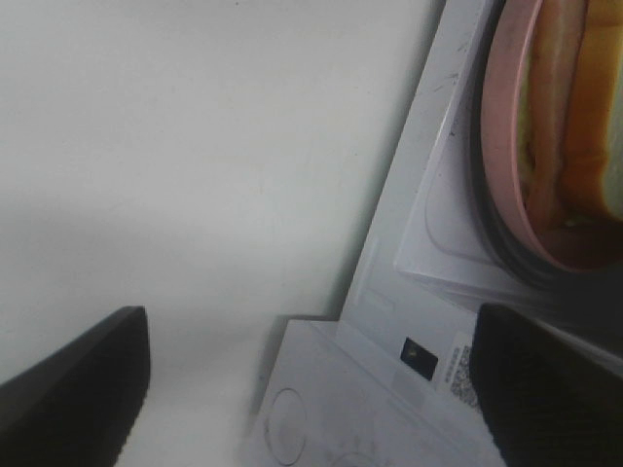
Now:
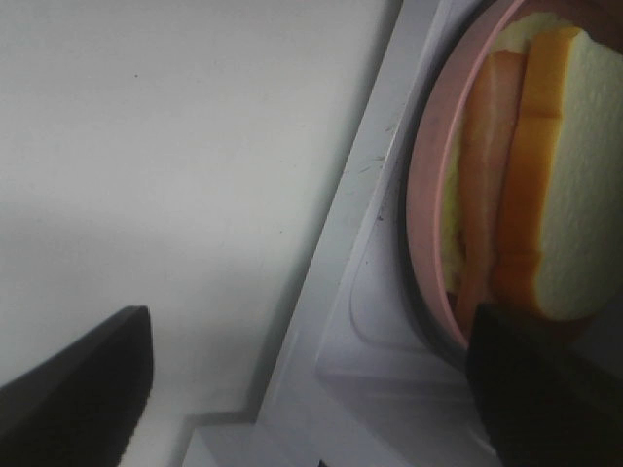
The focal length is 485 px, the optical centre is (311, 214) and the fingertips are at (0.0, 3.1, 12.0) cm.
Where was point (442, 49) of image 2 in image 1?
out of view
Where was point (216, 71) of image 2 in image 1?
out of view
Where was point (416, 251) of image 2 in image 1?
[491, 154]
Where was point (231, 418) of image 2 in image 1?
[316, 318]
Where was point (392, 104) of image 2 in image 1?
[463, 25]
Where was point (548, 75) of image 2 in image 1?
out of view
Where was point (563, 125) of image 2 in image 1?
out of view
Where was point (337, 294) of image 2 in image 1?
[414, 202]
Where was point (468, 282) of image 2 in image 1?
[536, 190]
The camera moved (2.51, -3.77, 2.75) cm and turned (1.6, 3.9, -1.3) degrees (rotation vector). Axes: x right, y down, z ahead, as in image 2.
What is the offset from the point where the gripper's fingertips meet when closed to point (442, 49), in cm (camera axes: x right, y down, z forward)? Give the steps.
In image 1: out of view, so can't triangulate
Depth ≈ 24.6 cm
Right of the camera = (x − centre x) × depth / focal length = (442 − 311) × 24.6 / 485 = 6.6 cm
Down from the camera = (y − centre y) × depth / focal length = (49 − 214) × 24.6 / 485 = -8.4 cm
From the fingertips = (right, down, depth) − fingertips = (6.6, -8.4, 24.6) − (0.0, 3.1, 12.0) = (6.6, -11.5, 12.6) cm
If I closed now, would that point be between the fingertips? no
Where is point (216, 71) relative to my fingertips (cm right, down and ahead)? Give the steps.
In image 1: out of view, so can't triangulate
Depth ≈ 23.5 cm
Right of the camera = (x − centre x) × depth / focal length = (216 − 311) × 23.5 / 485 = -4.6 cm
Down from the camera = (y − centre y) × depth / focal length = (71 − 214) × 23.5 / 485 = -6.9 cm
From the fingertips = (right, down, depth) − fingertips = (-4.6, -6.9, 23.5) − (0.0, 3.1, 12.0) = (-4.6, -10.0, 11.5) cm
If I closed now, would that point be between the fingertips? no
